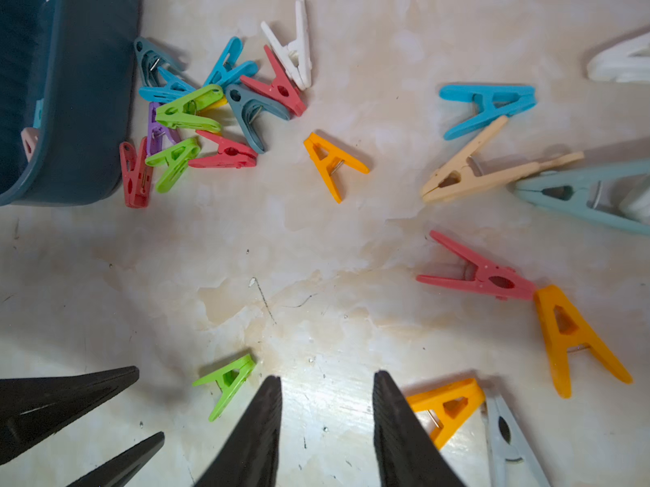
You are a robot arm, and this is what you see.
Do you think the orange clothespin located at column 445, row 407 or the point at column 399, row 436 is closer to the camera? point at column 399, row 436
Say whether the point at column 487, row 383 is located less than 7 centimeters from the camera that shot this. no
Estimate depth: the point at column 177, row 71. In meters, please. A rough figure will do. 0.24
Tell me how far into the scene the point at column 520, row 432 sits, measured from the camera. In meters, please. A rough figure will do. 0.14
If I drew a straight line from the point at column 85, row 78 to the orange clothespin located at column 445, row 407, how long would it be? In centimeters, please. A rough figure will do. 33
